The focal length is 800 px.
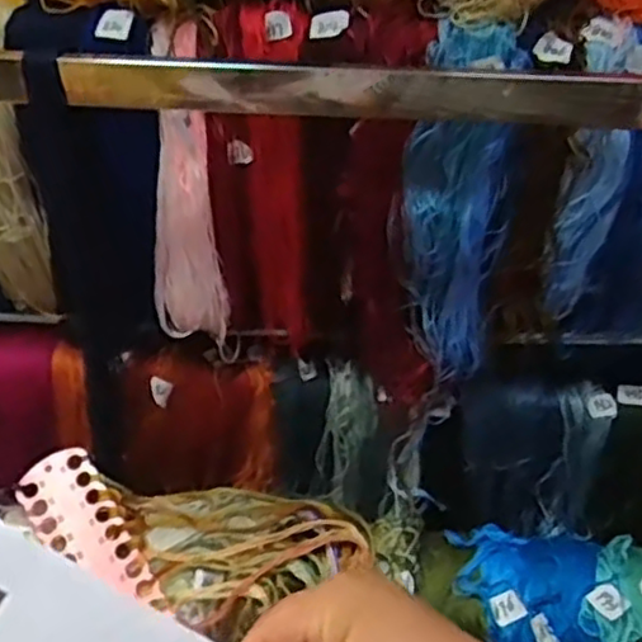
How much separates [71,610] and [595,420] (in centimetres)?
46.9

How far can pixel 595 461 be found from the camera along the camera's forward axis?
0.680 metres

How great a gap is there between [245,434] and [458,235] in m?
0.266

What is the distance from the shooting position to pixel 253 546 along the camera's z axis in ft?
1.902

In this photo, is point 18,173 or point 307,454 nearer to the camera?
point 18,173

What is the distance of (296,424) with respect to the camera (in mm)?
708

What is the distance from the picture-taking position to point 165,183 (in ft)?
1.991

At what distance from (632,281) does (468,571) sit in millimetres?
243

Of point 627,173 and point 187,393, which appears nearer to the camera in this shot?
point 627,173

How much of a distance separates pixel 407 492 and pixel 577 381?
17.4cm

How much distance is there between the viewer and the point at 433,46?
1.789ft

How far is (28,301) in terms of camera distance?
0.703m

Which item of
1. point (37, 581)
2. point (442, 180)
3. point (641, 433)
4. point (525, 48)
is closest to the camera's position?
point (37, 581)

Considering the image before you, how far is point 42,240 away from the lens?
0.665 m

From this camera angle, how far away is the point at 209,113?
1.876 feet

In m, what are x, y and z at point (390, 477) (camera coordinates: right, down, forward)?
(0.060, 0.136, 0.697)

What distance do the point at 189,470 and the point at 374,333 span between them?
0.225 metres

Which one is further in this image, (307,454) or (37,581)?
(307,454)

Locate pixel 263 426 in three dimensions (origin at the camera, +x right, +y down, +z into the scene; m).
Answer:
(-0.051, 0.094, 0.713)

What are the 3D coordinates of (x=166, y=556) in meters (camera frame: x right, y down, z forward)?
(-0.109, 0.167, 0.571)

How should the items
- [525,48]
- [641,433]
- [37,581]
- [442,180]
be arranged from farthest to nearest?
1. [641,433]
2. [442,180]
3. [525,48]
4. [37,581]

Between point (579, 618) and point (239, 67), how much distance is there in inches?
17.19

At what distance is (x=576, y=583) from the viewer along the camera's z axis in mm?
555
